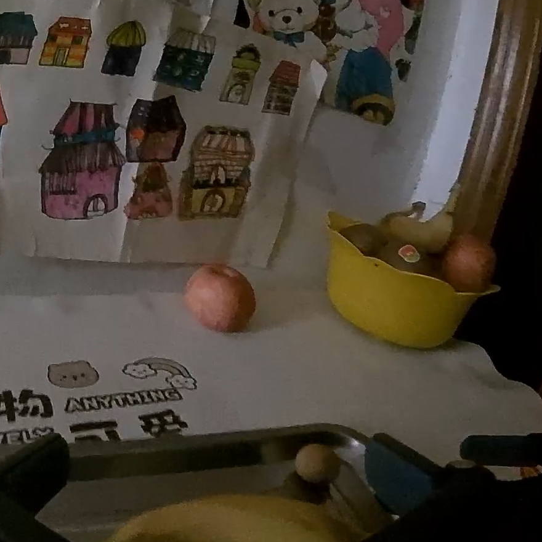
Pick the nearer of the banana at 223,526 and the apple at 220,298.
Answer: The banana
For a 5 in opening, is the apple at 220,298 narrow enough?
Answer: Yes
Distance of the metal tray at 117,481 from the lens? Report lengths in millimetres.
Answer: 258 mm
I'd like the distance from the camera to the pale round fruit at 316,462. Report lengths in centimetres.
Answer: 28.4 cm
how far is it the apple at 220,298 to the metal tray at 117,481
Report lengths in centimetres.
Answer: 21.9 cm
